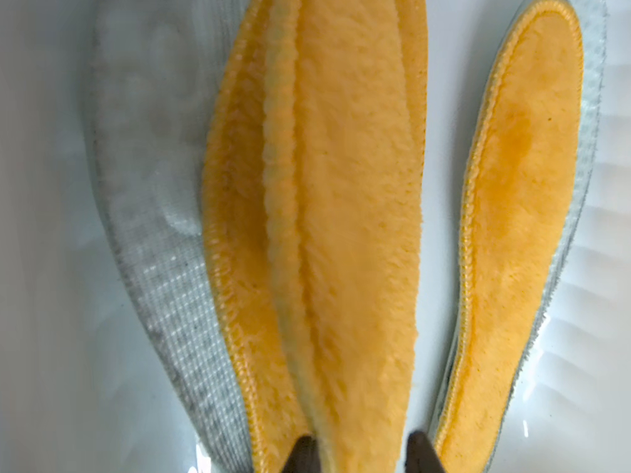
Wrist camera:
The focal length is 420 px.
Query: How big is the gap between the gripper tips and the top orange insole near (347,194) in millimeters? Roughly is fine. Tell me briefly.
Result: I'd put it at 55 mm.
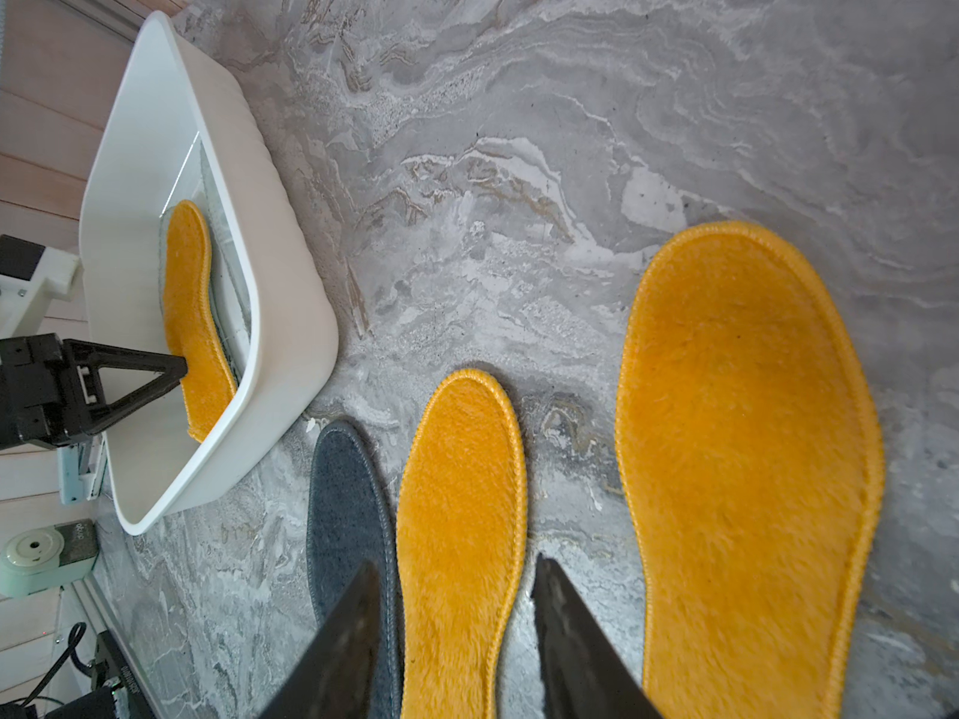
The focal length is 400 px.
Query: How big is the gap between the gripper tips and the storage box near (283,324) in millimeters? Roughly is fine. Tell me briefly.
Result: I'd put it at 179 mm.
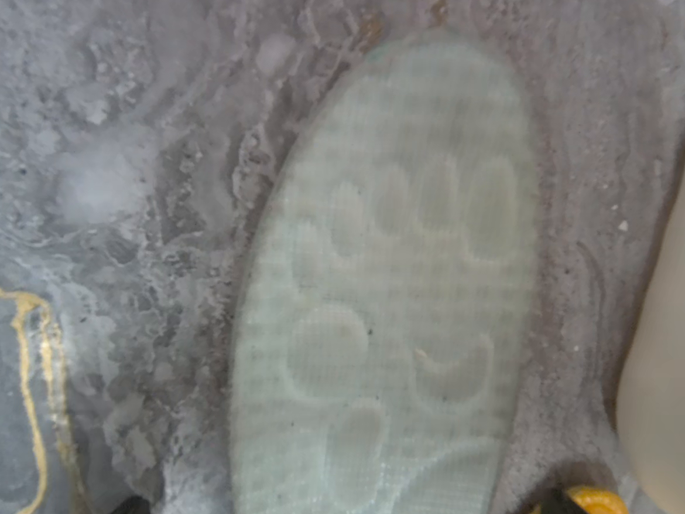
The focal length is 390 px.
Query: How big is the gap between the gripper tips and the pale insole in millimeters? Roughly is fine. Tell me briefly.
Result: I'd put it at 45 mm.
